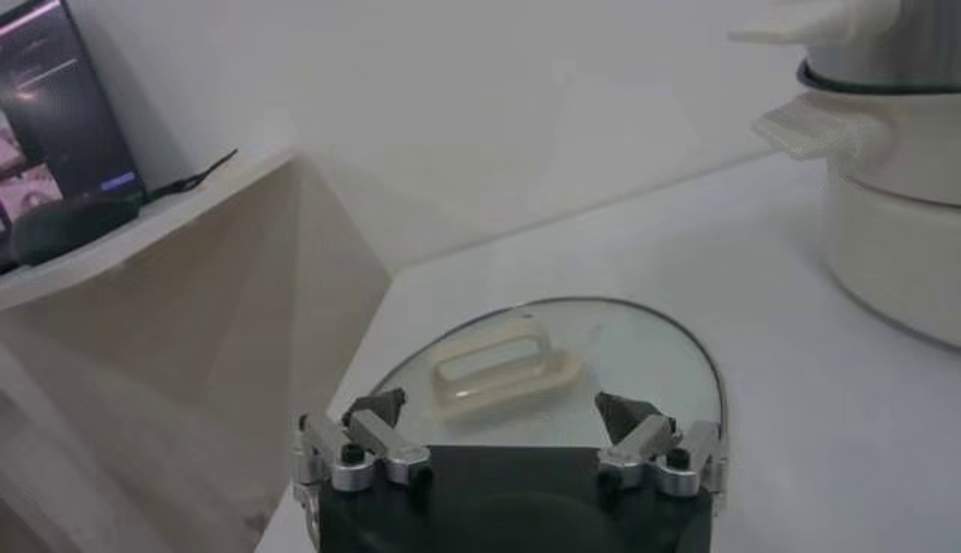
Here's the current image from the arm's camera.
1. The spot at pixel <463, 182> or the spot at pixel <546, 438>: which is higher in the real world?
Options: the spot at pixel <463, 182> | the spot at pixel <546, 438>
the spot at pixel <463, 182>
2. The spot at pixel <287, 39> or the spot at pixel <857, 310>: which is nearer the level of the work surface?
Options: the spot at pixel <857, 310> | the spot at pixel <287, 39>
the spot at pixel <857, 310>
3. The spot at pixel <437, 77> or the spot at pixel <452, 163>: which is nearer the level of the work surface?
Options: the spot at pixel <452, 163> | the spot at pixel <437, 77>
the spot at pixel <452, 163>
